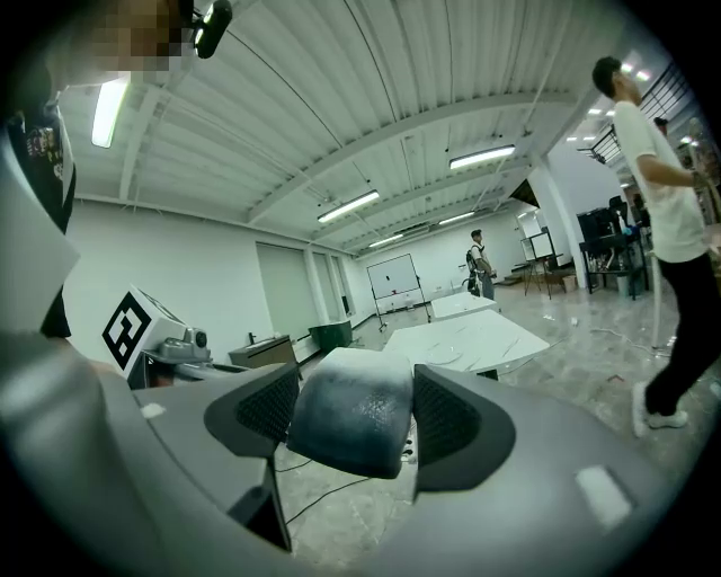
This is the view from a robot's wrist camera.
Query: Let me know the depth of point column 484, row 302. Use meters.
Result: 1.865m.
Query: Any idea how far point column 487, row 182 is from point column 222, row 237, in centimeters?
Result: 594.3cm.
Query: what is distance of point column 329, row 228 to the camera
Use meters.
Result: 4.155m.
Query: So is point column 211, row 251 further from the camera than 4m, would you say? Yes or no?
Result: No.
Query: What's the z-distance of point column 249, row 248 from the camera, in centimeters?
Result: 274.8cm.
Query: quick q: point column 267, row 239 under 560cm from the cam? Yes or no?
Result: Yes.
